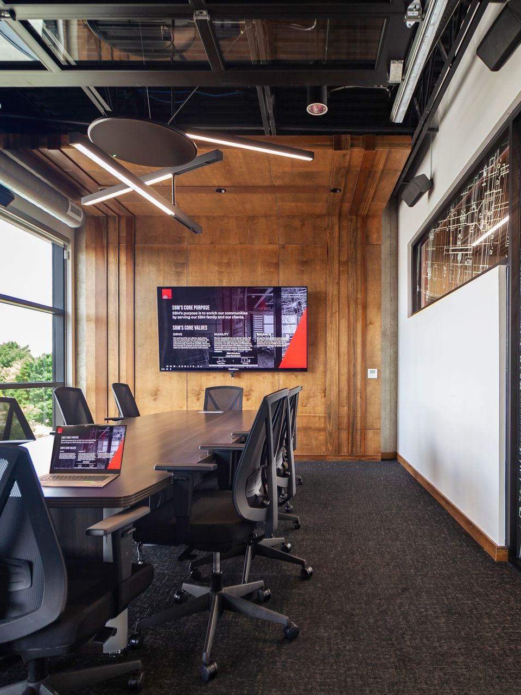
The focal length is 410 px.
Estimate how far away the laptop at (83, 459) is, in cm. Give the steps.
Opposite edges: (40, 476), (118, 476)
Real size ≈ 35.4 cm
Apparent size = 118 − 40 = 78 px
Distance = focal length × real size ÷ apparent size = 410 × 35.4 ÷ 78 = 186.1 cm
